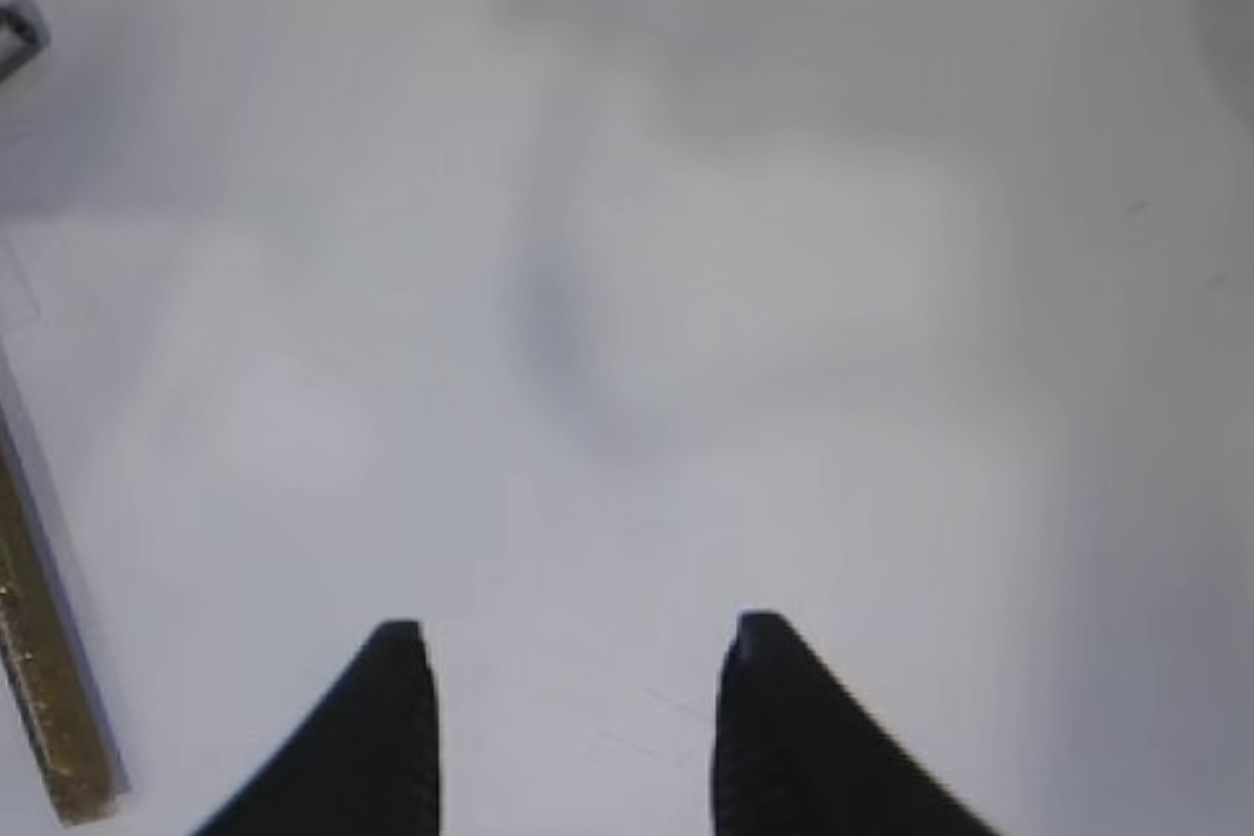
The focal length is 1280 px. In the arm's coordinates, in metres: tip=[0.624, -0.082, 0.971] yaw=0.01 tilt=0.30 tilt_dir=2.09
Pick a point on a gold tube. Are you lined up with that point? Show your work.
Gold tube: at (14, 594)
Where the gripper would land: (669, 370)
Offset right in the image ≈ -0.155 m
Offset up in the image ≈ -0.054 m
Image right, in the arm's axes = (cos(yaw), sin(yaw)) = (cos(0.01), sin(0.01)) = (1.000, 0.010)
Image up, in the arm's axes = (-sin(yaw), cos(yaw)) = (-0.010, 1.000)
Move = offset right * image right + offset up * image up = -0.155 * (1.000, 0.010) + (-0.054) * (-0.010, 1.000) = (-0.154, -0.056) m
Goal = tip + move = (0.624, -0.082) + (-0.154, -0.056) = (0.470, -0.138) m
Length of the move = sqrt((-0.154)^2 + (-0.056)^2) = 0.164 m
Lined up (within 0.02 m)? 0.164 >= 0.02, so no
